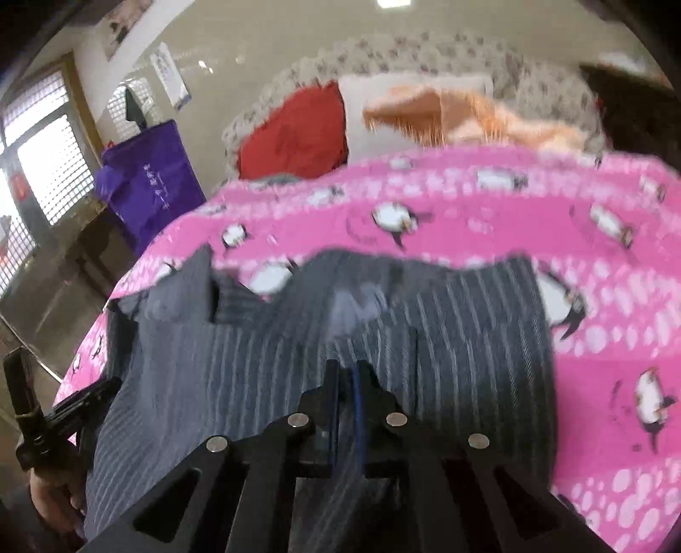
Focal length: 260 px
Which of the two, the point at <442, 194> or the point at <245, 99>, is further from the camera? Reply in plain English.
Looks like the point at <245, 99>.
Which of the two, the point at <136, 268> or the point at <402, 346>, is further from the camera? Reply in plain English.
Looks like the point at <136, 268>.
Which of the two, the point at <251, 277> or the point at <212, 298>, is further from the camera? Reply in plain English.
Looks like the point at <251, 277>.
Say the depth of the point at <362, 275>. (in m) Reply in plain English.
Depth: 0.157m.
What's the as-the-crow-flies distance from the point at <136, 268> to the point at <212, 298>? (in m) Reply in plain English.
It's about 0.310m.
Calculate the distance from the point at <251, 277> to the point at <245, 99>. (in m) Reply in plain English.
My estimate is 0.991m.
